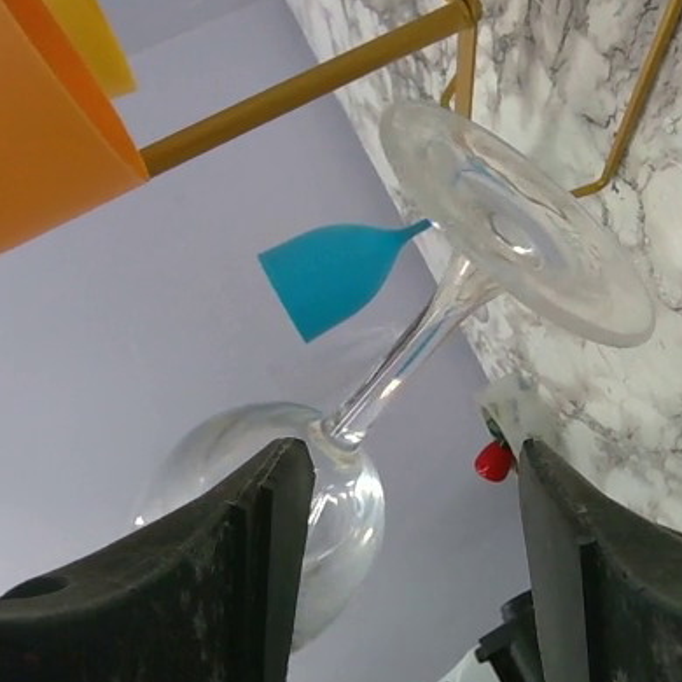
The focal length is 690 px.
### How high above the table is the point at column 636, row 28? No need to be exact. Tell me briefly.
Its height is 0 cm.

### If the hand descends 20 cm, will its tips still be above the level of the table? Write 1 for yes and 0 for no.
0.

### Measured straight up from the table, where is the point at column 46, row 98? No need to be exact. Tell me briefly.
It's 18 cm up.

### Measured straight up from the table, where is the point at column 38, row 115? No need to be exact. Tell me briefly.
It's 19 cm up.

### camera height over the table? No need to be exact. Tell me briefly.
It's 15 cm up.

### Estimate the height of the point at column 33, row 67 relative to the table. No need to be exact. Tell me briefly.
Its height is 18 cm.

